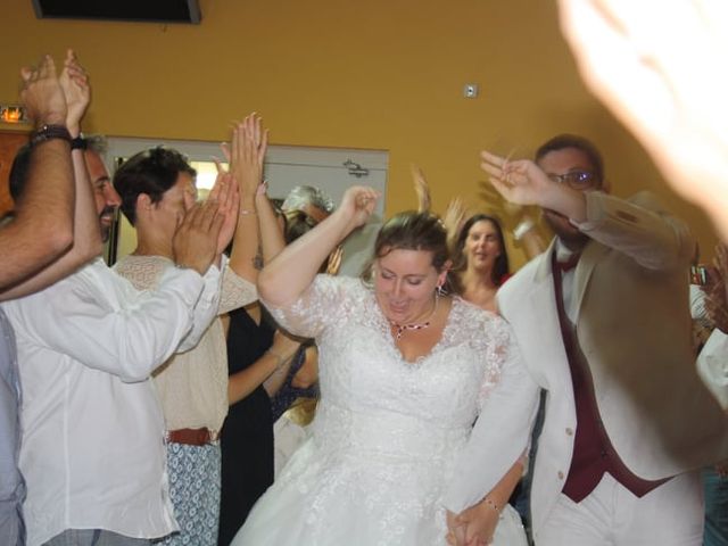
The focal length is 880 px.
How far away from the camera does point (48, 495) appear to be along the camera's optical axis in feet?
6.00

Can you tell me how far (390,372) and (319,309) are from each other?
278mm

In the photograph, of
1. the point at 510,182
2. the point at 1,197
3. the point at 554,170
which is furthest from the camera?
the point at 1,197

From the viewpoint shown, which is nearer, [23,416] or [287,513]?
[23,416]

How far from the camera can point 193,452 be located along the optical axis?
2445 mm

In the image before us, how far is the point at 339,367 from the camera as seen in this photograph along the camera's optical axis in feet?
8.36

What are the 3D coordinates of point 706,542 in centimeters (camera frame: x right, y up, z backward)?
(136, -107, -351)

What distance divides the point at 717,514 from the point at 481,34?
3330mm

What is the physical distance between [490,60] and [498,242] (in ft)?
6.43

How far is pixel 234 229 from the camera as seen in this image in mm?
2557

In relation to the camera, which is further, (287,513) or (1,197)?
(1,197)

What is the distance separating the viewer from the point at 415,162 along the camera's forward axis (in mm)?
5621

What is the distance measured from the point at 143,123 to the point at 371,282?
3487 mm

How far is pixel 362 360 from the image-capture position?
252 centimetres

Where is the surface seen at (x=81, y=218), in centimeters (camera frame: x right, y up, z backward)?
(-63, 12, -198)

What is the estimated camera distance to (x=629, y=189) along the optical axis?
8.77 ft

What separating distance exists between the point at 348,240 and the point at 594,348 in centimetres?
310

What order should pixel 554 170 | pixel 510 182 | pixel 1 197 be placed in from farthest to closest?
pixel 1 197
pixel 554 170
pixel 510 182

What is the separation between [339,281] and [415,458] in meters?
0.58

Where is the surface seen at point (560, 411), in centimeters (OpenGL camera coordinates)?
(56, -39, -252)

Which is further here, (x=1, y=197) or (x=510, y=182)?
(x=1, y=197)

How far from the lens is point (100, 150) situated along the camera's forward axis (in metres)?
2.31

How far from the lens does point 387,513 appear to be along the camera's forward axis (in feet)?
7.95
